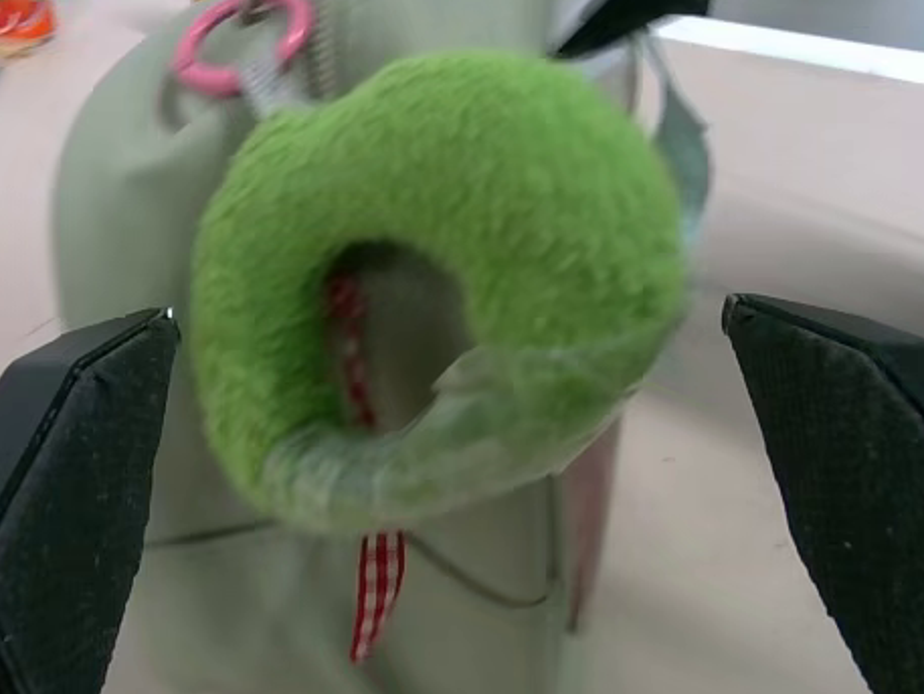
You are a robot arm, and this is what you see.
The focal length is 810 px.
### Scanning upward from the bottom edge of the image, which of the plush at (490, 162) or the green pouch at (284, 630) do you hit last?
the plush

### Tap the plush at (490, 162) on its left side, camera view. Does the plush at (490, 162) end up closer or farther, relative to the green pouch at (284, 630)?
farther

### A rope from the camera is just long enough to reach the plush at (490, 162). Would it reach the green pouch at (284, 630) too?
no

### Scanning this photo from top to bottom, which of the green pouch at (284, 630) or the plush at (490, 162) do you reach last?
the green pouch

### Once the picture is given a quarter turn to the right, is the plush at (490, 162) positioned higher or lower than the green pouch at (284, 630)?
lower

